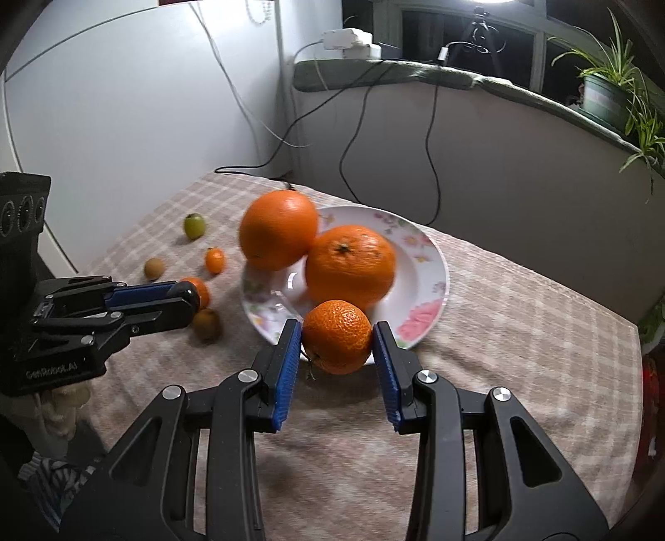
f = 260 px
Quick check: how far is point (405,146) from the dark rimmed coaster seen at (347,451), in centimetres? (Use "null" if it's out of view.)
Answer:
null
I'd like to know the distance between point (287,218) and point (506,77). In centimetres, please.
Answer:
58 centimeters
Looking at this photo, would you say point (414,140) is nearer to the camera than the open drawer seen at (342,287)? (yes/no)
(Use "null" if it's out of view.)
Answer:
null
